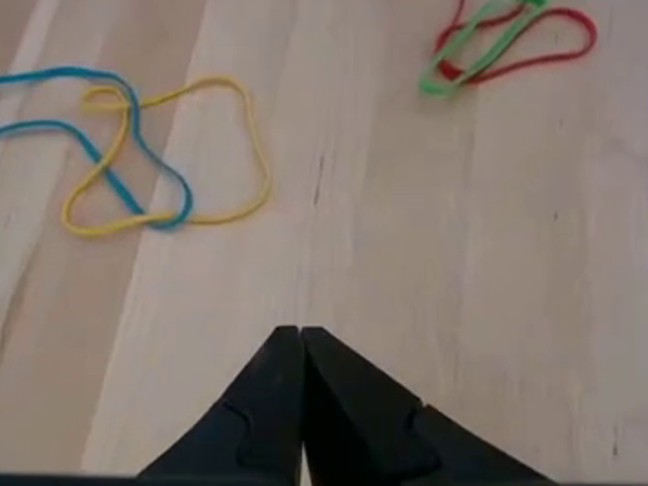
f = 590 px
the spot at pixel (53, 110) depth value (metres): 0.28
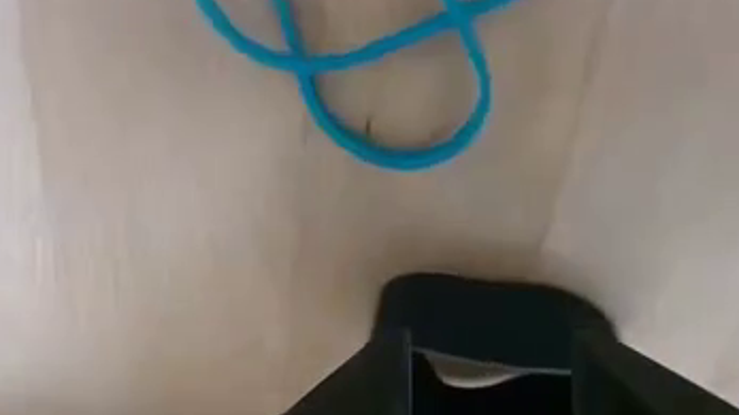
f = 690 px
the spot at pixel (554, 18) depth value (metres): 0.11
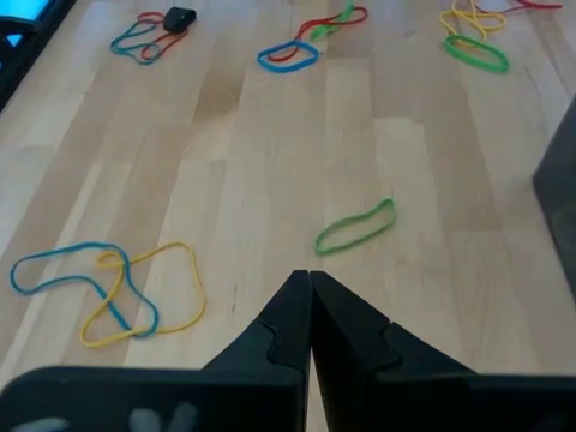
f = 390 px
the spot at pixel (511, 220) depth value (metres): 0.32
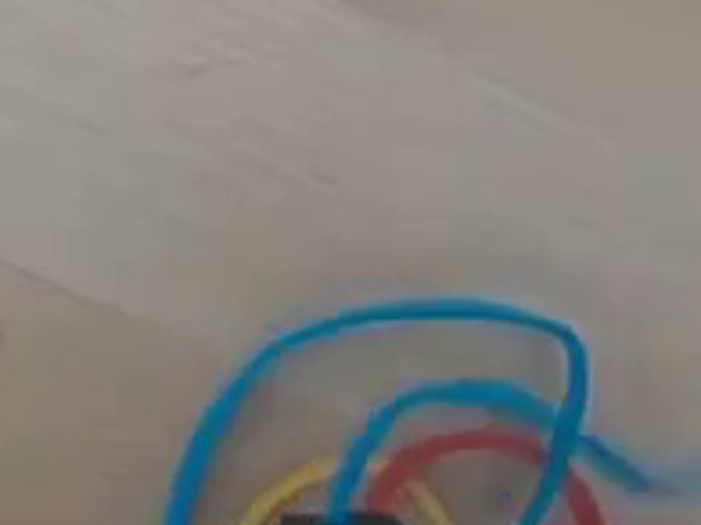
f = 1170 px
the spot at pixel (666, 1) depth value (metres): 0.15
